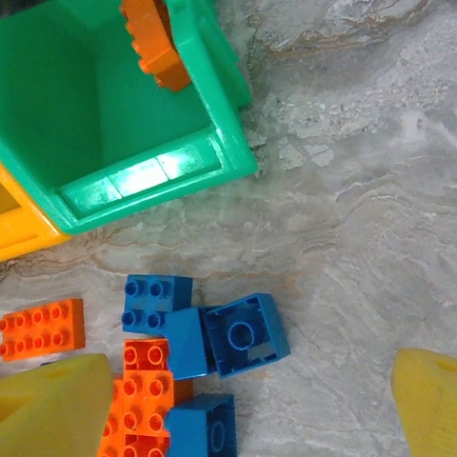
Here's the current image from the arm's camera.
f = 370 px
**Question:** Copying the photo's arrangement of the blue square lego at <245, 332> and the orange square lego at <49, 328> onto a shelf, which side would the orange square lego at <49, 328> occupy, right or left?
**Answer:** left

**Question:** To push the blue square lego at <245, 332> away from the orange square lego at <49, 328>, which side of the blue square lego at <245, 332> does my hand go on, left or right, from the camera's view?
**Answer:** left

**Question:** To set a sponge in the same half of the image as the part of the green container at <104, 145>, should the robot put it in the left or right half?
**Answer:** left

